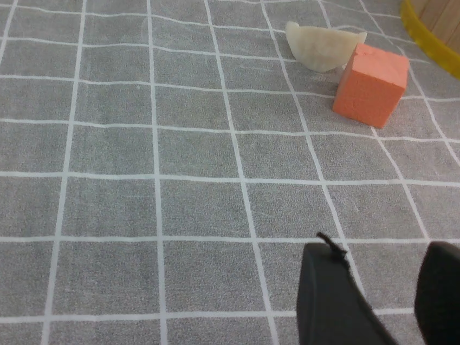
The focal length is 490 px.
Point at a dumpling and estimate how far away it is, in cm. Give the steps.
Pixel: (319, 47)
Edges: (319, 72), (326, 27)
Size in the image = √((326 − 319)² + (72 − 27)²) = 46 px
Real size ≈ 3.3 cm
Depth = focal length × real size ÷ size in the image = 490 × 3.3 ÷ 46 = 35.2 cm
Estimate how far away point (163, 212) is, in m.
0.25
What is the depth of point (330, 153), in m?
0.30
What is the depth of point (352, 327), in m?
0.08
